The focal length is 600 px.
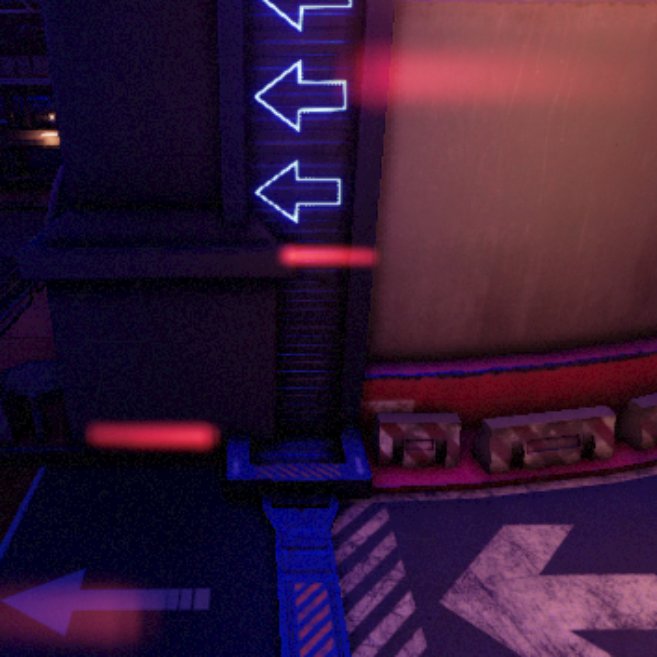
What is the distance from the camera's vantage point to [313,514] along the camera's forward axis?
9.84m

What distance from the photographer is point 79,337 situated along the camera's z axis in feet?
32.6

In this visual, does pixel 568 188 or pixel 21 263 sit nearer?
pixel 21 263

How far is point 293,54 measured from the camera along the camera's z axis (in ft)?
29.2

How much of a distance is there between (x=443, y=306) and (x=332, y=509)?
4.42 meters

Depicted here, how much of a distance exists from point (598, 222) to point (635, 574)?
619cm

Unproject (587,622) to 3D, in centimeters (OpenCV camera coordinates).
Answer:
(342, 398, 856)

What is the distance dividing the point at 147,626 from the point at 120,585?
33.7 inches

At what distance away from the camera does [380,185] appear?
10.6 meters

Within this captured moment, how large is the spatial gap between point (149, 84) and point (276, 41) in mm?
2008

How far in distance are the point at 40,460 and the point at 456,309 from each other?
849 centimetres

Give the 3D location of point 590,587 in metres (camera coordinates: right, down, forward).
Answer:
(3.70, 3.73, 9.14)

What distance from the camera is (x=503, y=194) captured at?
36.6 feet

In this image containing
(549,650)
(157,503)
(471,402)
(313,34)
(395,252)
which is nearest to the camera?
(549,650)

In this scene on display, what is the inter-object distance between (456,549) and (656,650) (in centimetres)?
267

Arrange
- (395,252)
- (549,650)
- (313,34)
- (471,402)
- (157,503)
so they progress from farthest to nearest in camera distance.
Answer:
1. (471,402)
2. (395,252)
3. (157,503)
4. (313,34)
5. (549,650)

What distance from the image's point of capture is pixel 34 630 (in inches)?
296

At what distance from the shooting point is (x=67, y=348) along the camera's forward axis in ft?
32.8

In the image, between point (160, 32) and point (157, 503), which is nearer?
point (160, 32)

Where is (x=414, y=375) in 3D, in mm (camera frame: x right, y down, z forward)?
(1546, 888, 11700)

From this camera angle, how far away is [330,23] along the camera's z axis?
881 cm

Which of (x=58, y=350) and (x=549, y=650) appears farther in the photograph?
(x=58, y=350)

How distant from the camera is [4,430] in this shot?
10.7 m
